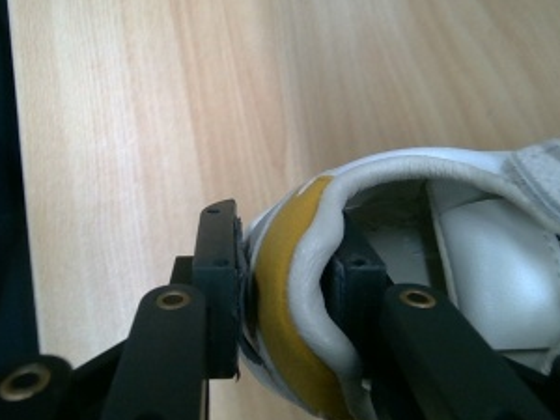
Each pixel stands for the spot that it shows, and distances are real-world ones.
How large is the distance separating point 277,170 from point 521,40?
0.502 feet

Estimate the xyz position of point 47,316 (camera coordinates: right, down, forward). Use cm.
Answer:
(-10.2, 4.7, 16.9)

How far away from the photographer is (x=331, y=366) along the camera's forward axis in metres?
0.075

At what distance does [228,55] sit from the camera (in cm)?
20.3

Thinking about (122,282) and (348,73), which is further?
(348,73)

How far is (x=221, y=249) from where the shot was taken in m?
0.081

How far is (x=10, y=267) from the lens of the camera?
0.231 meters

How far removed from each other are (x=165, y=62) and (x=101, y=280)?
111 mm

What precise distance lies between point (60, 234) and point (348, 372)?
152mm

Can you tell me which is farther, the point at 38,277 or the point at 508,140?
the point at 508,140

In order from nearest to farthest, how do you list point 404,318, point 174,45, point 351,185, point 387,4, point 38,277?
1. point 404,318
2. point 351,185
3. point 38,277
4. point 174,45
5. point 387,4

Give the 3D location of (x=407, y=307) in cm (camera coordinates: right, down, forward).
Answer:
(2.1, 1.6, 7.0)

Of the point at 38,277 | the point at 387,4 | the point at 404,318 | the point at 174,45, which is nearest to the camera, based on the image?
the point at 404,318

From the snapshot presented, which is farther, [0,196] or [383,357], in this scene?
[0,196]

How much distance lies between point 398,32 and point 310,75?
0.178ft

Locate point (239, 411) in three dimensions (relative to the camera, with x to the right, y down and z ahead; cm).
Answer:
(-1.8, 8.7, 17.5)

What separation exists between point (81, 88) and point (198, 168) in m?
0.071

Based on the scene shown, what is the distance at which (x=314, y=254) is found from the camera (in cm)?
7.8

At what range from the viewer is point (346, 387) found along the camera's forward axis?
77 millimetres

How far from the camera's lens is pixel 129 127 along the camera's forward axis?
18.9cm

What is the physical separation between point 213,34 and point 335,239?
163 mm

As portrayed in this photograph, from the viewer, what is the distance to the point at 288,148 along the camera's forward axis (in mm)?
199

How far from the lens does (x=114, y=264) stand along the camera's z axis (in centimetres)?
17.7
